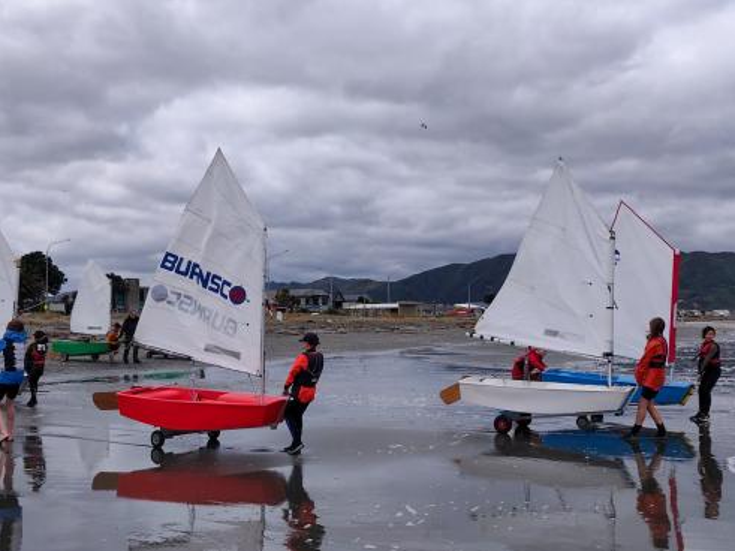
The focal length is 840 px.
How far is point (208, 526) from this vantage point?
27.9ft

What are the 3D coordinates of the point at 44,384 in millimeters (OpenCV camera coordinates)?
(-9080, 3050, 23405)

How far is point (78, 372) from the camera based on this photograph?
27.5 meters

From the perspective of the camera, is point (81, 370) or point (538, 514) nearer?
point (538, 514)

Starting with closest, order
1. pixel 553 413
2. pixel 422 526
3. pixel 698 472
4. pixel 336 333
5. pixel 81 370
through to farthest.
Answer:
pixel 422 526 < pixel 698 472 < pixel 553 413 < pixel 81 370 < pixel 336 333

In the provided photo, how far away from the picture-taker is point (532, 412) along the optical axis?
14796mm

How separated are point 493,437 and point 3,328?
35.6 ft

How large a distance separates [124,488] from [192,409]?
238 centimetres

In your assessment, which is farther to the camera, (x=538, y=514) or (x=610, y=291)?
(x=610, y=291)

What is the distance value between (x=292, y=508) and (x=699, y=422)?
10356 mm

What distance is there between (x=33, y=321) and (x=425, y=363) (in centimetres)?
4200

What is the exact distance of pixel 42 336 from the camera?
17775 millimetres

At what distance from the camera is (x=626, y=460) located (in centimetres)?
1264

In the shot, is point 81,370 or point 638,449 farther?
point 81,370

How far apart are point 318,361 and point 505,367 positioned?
77.5ft

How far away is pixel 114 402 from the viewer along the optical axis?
12953 mm

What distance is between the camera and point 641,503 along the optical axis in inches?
390

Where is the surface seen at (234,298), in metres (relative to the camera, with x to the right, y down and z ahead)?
(-2.10, 0.37, 13.21)

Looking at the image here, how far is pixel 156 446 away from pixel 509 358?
31.7 m

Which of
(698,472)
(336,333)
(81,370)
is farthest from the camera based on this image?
(336,333)

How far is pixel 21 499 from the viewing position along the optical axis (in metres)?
9.33

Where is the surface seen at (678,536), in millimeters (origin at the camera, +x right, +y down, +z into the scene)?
(3083, 2591, 8496)

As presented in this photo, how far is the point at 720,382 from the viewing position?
89.0ft
